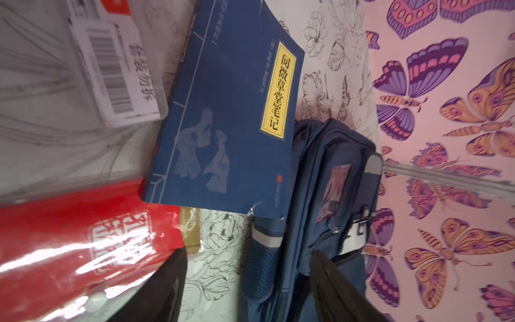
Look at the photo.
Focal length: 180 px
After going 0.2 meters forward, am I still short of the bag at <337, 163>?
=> No.
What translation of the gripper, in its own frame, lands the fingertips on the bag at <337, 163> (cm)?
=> 12.5 centimeters to the right, 3.0 centimeters down, 15.3 centimeters forward.
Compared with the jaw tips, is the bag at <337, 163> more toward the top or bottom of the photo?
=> Top.
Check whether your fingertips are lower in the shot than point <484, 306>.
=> No.
